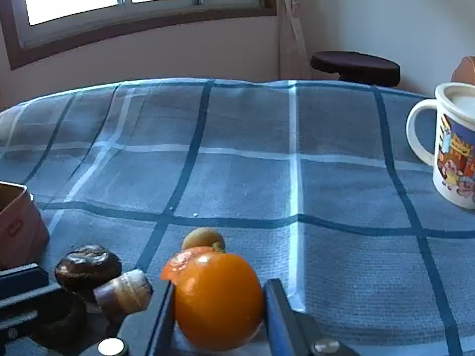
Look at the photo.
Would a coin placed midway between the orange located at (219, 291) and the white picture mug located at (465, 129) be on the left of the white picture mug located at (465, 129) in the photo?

yes

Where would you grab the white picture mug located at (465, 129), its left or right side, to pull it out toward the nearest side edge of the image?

right

